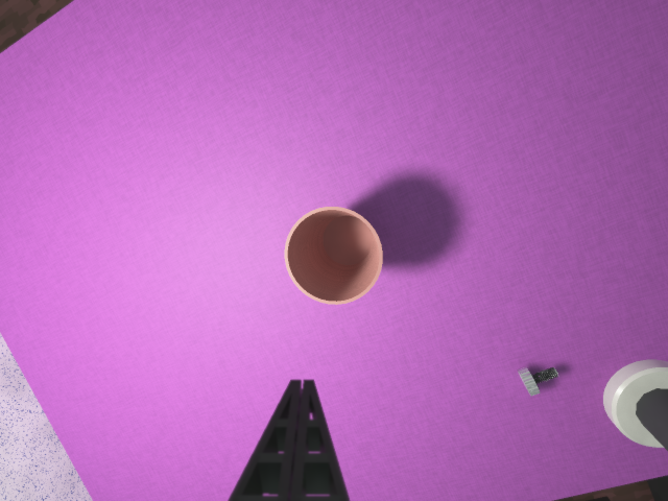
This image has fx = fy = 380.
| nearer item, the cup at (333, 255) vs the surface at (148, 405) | The cup at (333, 255). |
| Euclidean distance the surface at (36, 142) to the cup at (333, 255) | 0.405 meters. |
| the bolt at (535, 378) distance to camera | 0.406 meters. |
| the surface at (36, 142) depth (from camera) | 0.482 meters. |
